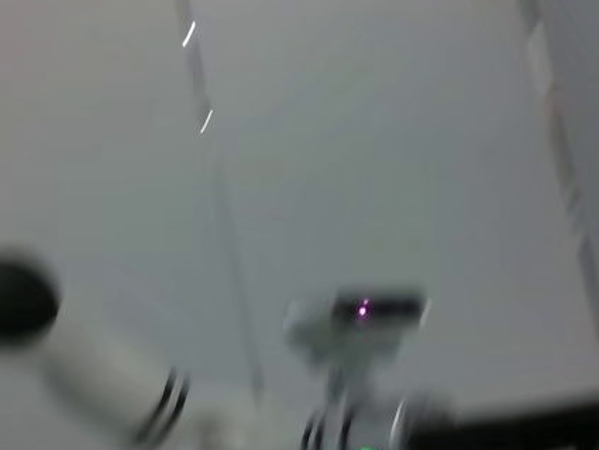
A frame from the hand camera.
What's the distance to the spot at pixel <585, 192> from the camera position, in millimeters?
929
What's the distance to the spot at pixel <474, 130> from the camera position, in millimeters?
997
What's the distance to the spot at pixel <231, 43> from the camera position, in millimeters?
956
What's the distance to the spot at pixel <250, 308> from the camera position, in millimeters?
933
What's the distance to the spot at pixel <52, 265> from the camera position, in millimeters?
900
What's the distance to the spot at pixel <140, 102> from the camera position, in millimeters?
932
